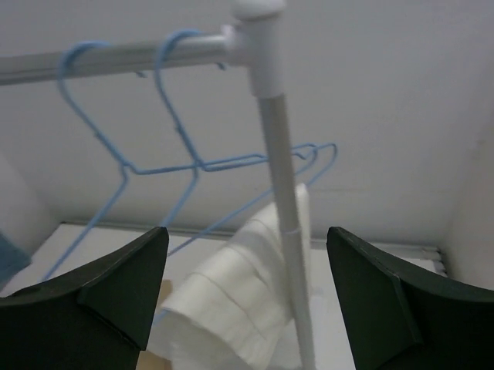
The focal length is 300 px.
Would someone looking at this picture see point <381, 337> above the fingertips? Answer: No.
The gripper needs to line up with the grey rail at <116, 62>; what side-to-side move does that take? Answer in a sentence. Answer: The side offset from the fingertips to the grey rail at <116, 62> works out to 0.083 metres to the left.
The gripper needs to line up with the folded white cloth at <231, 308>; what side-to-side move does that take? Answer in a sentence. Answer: The side offset from the fingertips to the folded white cloth at <231, 308> works out to 0.018 metres to the left.
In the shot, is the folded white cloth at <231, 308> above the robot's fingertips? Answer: No.
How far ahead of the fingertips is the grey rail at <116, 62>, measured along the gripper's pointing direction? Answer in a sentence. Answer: Ignoring sideways offset, the grey rail at <116, 62> is ahead of the fingertips along the tool axis by 0.106 metres.
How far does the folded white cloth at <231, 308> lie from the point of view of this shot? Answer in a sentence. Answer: In camera coordinates, the folded white cloth at <231, 308> has a depth of 0.305 metres.
